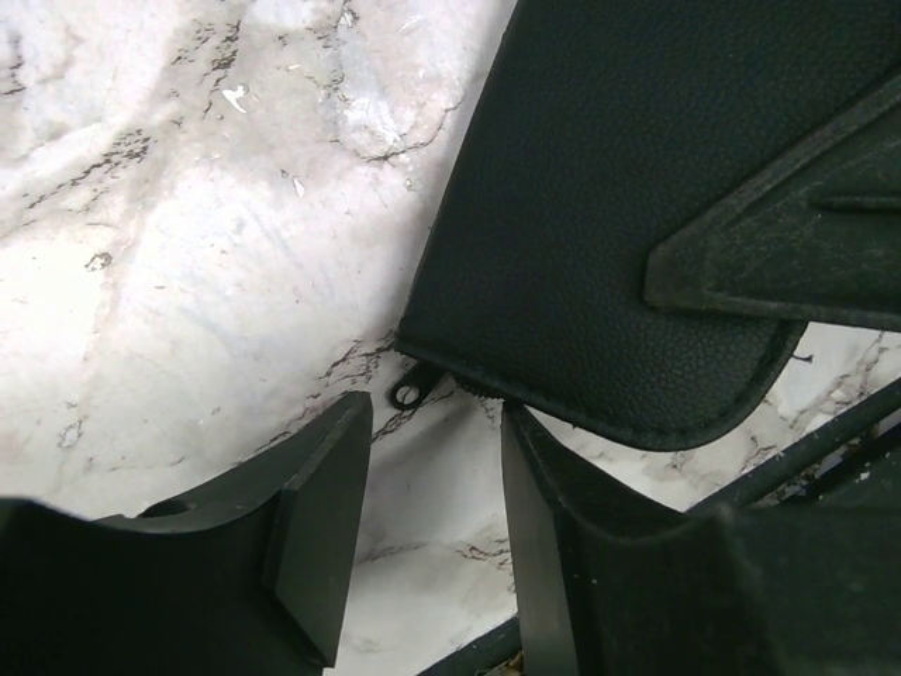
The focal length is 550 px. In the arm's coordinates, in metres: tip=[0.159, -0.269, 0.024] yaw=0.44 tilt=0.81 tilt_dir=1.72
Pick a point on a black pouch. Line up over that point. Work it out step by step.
Black pouch: at (629, 119)
Where the gripper would land: (420, 404)
Gap right in the picture: about 0.041 m
Gap up in the picture: about 0.073 m
Picture right, in the arm's axes = (cos(yaw), sin(yaw)) = (cos(0.44), sin(0.44)) = (0.905, 0.426)
Picture up, in the arm's axes = (-sin(yaw), cos(yaw)) = (-0.426, 0.905)
Move = gap right * picture right + gap up * picture up = 0.041 * (0.905, 0.426) + 0.073 * (-0.426, 0.905) = (0.006, 0.084) m
Target = tip + move = (0.159, -0.269) + (0.006, 0.084) = (0.165, -0.185) m
Distance to move = sqrt(0.006^2 + 0.084^2) = 0.084 m
Already lined up (within 0.02 m)? 0.084 >= 0.02, so no
